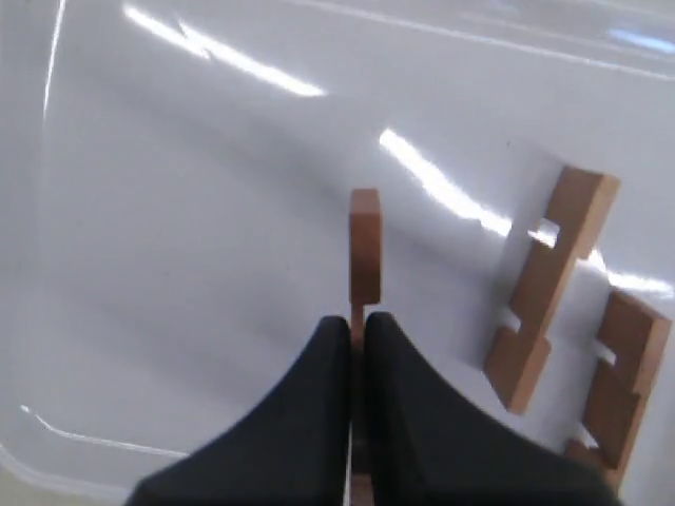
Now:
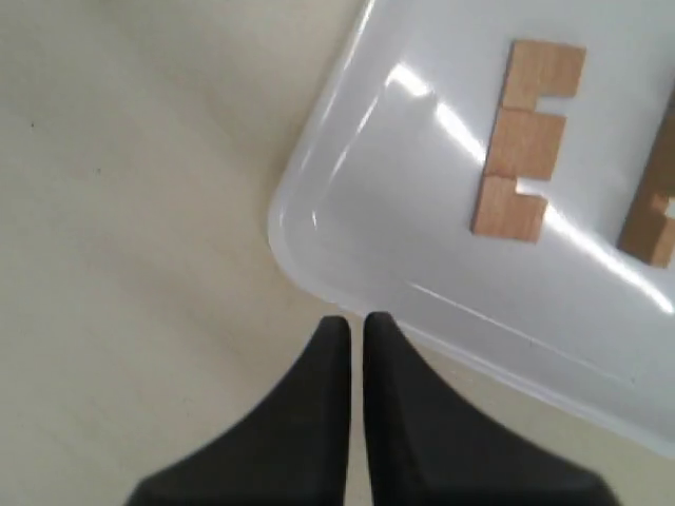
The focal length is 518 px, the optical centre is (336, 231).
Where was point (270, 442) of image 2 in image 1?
on the gripper
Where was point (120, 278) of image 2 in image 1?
out of view
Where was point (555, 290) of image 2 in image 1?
hidden
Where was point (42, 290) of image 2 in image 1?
out of view
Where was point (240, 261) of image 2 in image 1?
out of view
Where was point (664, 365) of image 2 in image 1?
hidden
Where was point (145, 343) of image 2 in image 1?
out of view
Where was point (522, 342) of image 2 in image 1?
hidden
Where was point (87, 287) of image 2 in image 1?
out of view
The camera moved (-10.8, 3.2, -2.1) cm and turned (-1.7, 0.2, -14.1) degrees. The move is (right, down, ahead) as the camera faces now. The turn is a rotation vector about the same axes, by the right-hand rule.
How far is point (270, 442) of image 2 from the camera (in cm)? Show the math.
Same point in image 1: it moves with the camera, so can't triangulate
Estimated depth ≈ 6.6 cm
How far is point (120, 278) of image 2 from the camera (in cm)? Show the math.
Same point in image 1: out of view, so can't triangulate
Estimated depth ≈ 22.2 cm
